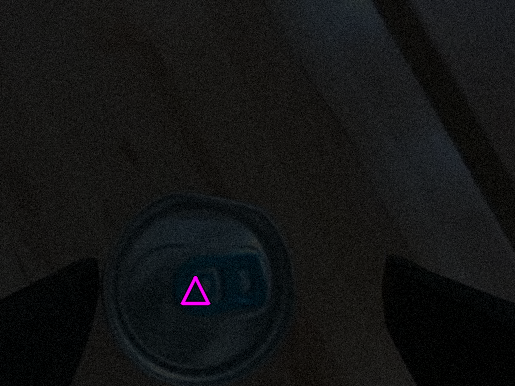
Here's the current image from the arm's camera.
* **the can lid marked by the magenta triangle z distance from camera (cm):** 11.0
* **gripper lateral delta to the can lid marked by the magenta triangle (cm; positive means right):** -1.4
